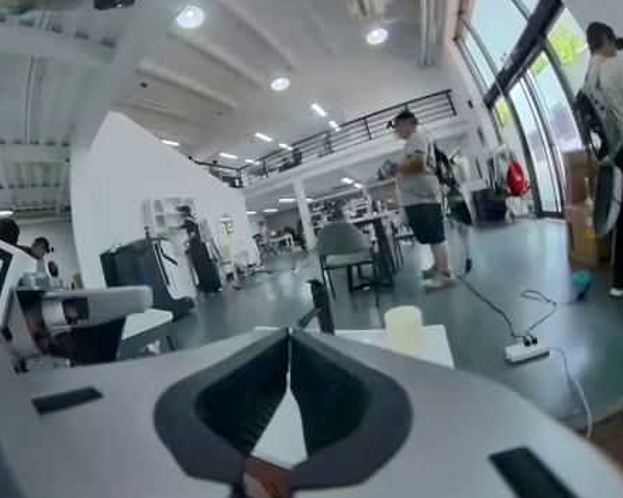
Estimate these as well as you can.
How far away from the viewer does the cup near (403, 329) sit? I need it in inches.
17.9 inches from the camera.
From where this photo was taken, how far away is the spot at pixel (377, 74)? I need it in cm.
517.1 centimetres or so.
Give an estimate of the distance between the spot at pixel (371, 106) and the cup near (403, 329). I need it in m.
Close to 6.953 metres.
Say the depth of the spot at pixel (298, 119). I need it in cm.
Its depth is about 712.7 centimetres.
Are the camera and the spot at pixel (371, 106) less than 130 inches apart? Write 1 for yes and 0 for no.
0
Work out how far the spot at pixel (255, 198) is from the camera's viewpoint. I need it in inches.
About 290.8 inches from the camera.
